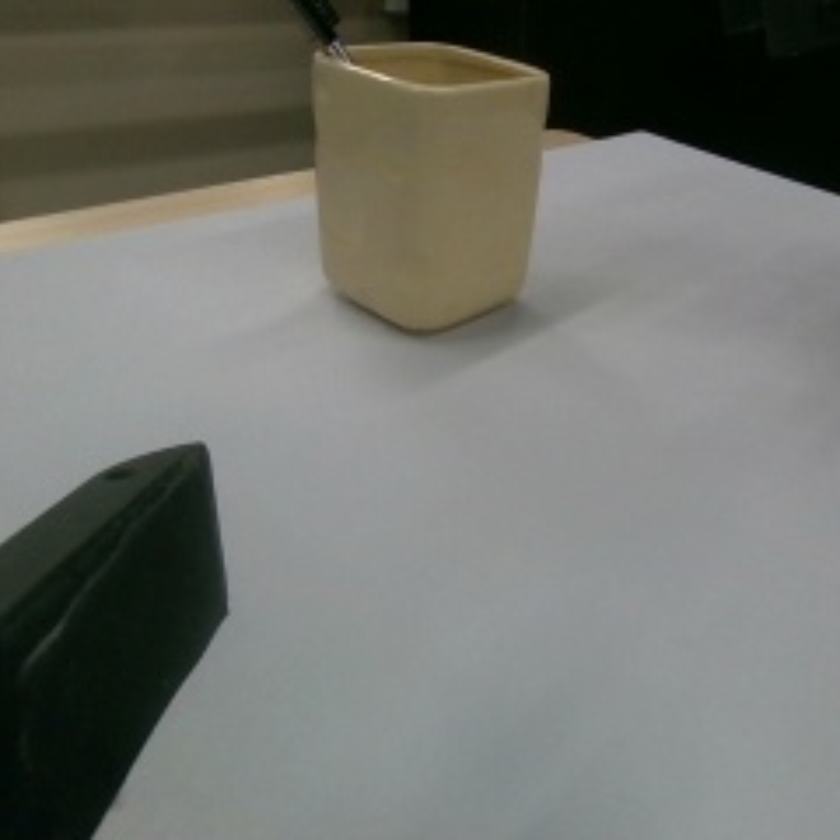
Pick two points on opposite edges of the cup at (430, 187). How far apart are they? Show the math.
Physical span ≈ 9.9 cm
Endpoints: (316, 187), (537, 187)
Span in pixels = 537 - 316 = 221 px
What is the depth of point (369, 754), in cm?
18.4
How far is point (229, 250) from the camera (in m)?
0.41
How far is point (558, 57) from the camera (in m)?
1.34
